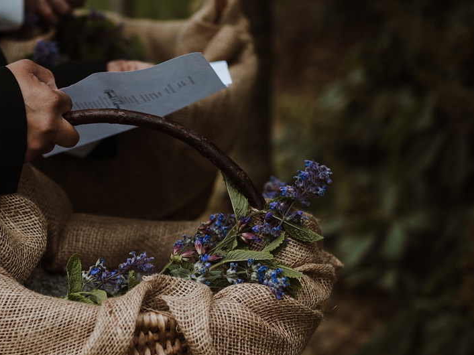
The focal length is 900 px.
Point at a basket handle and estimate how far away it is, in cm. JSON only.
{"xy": [177, 134], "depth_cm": 93.4}
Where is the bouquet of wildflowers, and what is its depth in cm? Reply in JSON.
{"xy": [221, 244], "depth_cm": 96.4}
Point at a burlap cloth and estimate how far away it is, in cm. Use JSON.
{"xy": [50, 335], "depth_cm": 86.4}
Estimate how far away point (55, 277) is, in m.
1.113
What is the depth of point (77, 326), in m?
0.865
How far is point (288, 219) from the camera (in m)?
0.968
